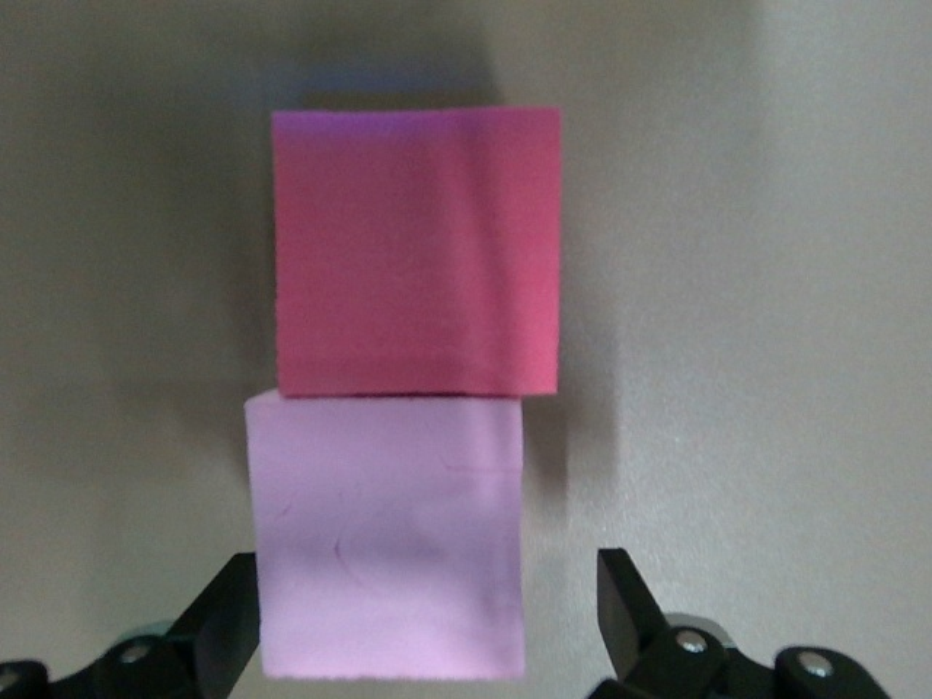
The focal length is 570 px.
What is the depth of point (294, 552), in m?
0.124
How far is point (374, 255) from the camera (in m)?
0.116
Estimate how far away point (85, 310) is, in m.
0.182
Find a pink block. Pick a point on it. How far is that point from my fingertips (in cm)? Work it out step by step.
Where the fingertips would meet: at (432, 557), depth ≈ 16.4 cm
Pink block: at (418, 217), depth ≈ 11.6 cm
Forward = object depth - fingertip depth = 11.6 - 16.4 = -4.8 cm
Right of the fingertips ≈ 0.0 cm
Down from the fingertips ≈ -8.7 cm
Distance = sqrt(forward^2 + right^2 + down^2) = sqrt((-4.8)^2 + 0.0^2 + (-8.7)^2) = 9.9 cm
